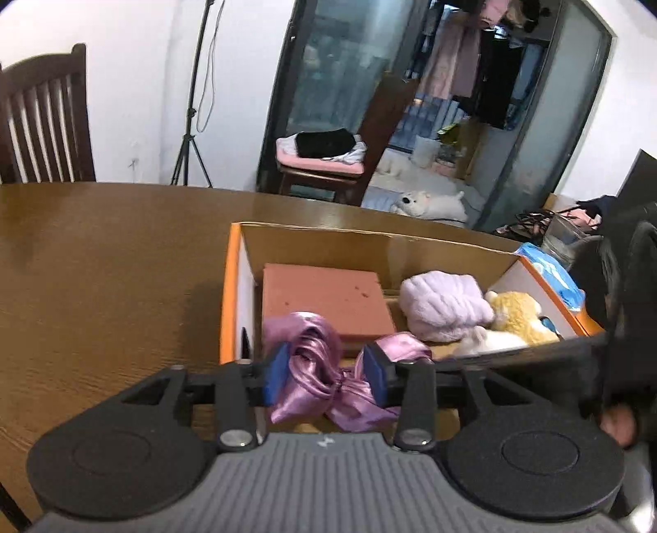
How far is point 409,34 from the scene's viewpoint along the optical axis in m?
1.266

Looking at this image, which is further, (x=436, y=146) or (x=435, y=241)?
(x=436, y=146)

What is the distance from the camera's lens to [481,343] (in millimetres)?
228

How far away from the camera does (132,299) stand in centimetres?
22.7

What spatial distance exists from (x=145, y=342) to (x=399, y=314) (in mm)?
225

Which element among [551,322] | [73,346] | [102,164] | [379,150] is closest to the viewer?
[73,346]

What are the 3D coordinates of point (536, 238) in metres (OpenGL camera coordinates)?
(1.320, 0.229, -1.611)

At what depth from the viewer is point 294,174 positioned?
1322mm

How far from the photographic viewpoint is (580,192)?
5.831ft

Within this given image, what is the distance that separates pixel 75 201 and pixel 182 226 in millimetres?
187

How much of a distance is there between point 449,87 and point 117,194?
291.3 cm

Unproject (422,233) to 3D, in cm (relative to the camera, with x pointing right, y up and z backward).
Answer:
(14.0, 6.1, -43.8)

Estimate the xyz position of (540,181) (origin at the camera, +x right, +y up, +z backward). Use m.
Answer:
(1.700, 0.738, -1.943)

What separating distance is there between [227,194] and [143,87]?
3.822 ft

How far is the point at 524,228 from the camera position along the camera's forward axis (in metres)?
1.757

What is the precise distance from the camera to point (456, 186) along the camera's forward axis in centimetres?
292.2

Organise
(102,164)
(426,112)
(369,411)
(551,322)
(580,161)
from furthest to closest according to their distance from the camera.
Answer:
(426,112) → (580,161) → (102,164) → (551,322) → (369,411)

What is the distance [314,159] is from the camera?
1.317 metres

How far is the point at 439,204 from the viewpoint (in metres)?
2.194

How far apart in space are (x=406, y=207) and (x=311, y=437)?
2.189 meters

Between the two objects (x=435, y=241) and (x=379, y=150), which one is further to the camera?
(x=379, y=150)

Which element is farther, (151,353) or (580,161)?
(580,161)

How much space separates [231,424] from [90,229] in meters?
0.337
